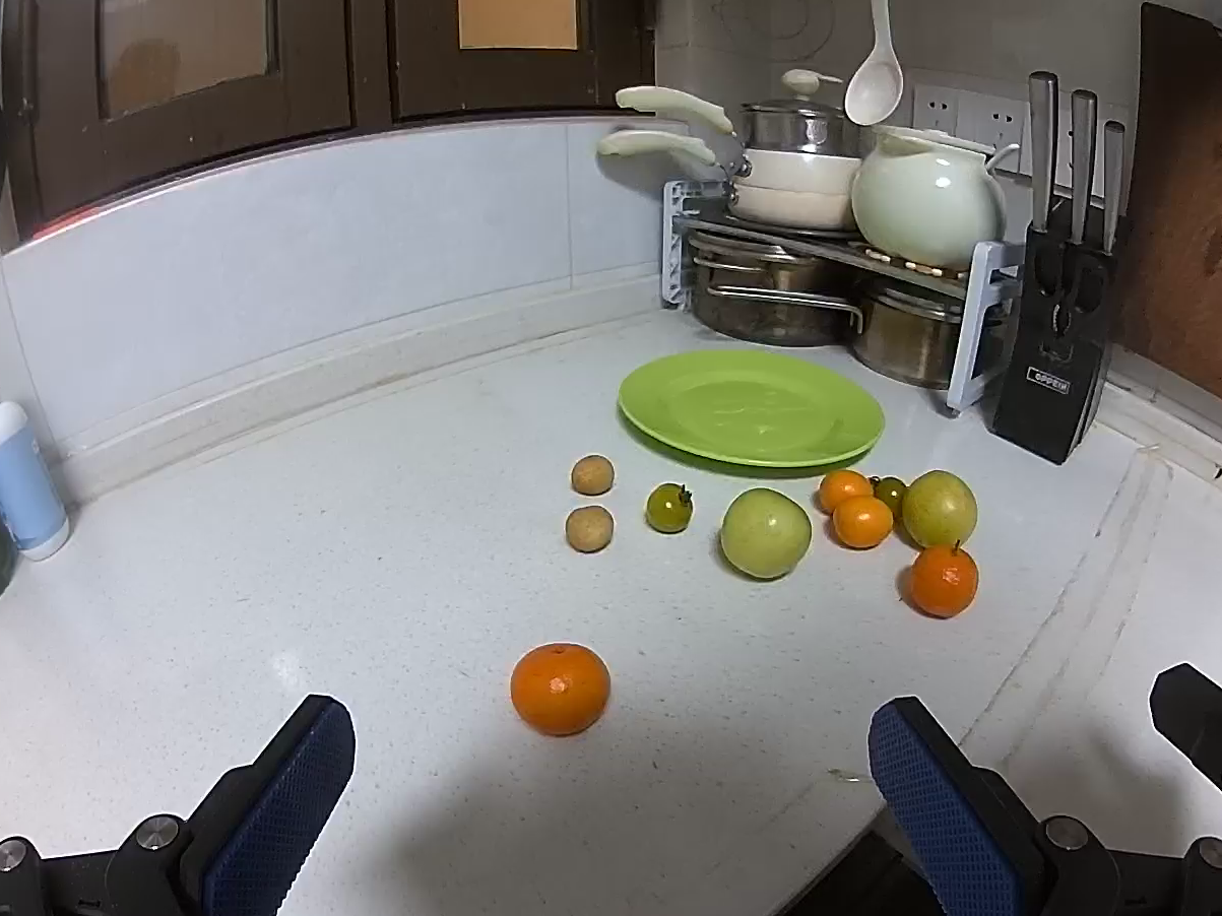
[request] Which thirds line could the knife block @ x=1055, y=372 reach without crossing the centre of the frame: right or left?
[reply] right
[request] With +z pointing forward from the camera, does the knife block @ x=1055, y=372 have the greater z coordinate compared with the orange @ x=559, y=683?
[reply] yes
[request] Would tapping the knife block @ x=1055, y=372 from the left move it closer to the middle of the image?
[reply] no
